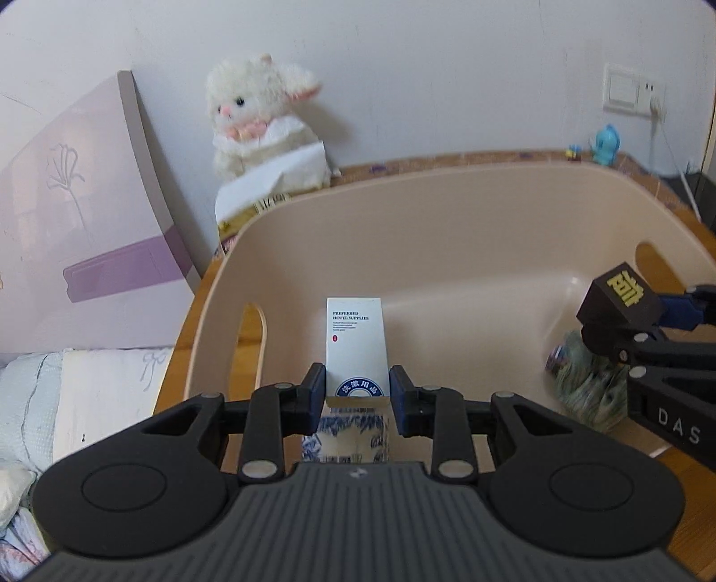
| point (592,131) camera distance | 17.4 in |
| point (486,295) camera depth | 11.0 in |
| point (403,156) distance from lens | 20.0 in |
